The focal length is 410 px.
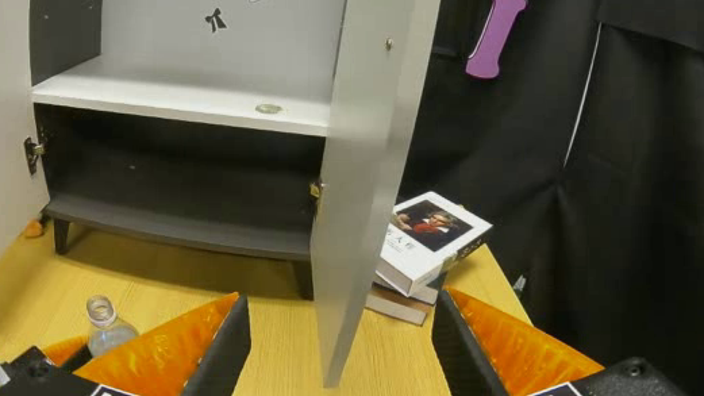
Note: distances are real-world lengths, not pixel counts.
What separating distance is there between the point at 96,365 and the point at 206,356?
35 millimetres

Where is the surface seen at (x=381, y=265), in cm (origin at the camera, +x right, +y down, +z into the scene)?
(4.4, 11.4, 60.2)

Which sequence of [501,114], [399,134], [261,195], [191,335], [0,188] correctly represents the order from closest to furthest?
[191,335], [399,134], [0,188], [261,195], [501,114]

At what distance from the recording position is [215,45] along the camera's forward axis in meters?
0.618

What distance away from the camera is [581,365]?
0.305 ft

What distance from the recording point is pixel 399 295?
0.619 meters

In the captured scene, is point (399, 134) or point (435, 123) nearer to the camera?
point (399, 134)

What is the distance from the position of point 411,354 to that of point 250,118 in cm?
43.9

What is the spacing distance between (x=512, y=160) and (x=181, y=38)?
0.909m

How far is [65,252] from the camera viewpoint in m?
0.589

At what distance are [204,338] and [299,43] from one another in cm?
60.8

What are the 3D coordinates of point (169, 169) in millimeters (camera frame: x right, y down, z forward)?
(-321, -52, 671)

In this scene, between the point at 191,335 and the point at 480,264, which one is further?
the point at 480,264

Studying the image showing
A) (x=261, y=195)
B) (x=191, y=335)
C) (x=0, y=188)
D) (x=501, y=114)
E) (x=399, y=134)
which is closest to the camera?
(x=191, y=335)

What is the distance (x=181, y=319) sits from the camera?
0.128 metres

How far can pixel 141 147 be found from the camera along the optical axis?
722 mm

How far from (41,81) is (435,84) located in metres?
0.853

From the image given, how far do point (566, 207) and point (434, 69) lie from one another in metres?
0.613

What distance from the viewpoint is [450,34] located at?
87.3 centimetres

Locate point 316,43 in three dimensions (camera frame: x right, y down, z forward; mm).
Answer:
(-56, -284, 625)

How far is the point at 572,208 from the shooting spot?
1.075m

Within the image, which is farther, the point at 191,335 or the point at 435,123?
the point at 435,123

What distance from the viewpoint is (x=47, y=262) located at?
55.3 cm
